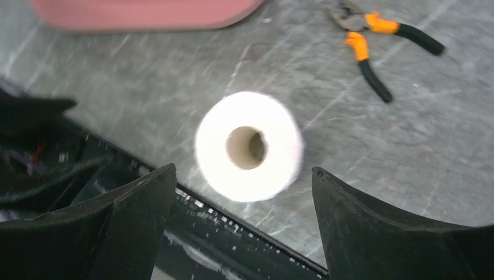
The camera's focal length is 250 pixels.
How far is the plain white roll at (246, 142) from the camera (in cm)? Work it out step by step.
True size: about 10.2 cm
Edges: (224, 98), (273, 196)
Apparent size = sqrt((273 - 224)^2 + (196 - 98)^2) = 110 px
Distance from the camera = focal length * true size / apparent size = 250 * 10.2 / 110 = 23.2 cm
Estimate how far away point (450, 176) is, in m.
0.290
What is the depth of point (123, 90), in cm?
38.5
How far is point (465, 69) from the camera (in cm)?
28.8
